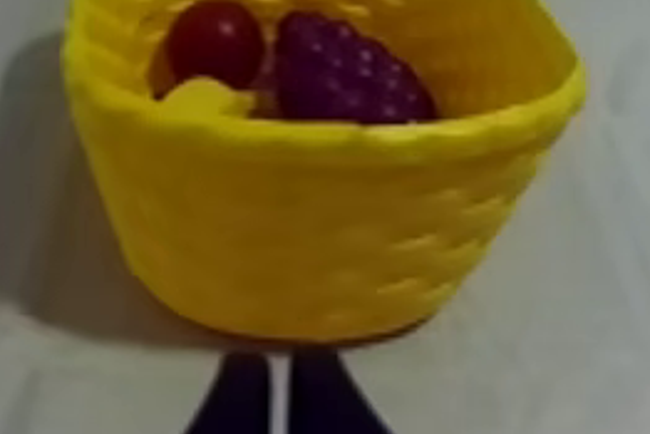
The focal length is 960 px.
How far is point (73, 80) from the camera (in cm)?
31.5
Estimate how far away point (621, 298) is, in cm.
40.8
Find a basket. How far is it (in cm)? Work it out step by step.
Location: (293, 189)
Endpoints: (70, 105), (581, 105)
Apparent size = 581 − 70 = 511 px
Real size ≈ 17.6 cm
Depth = focal length × real size ÷ apparent size = 960 × 17.6 ÷ 511 = 33.1 cm
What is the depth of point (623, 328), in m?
0.393
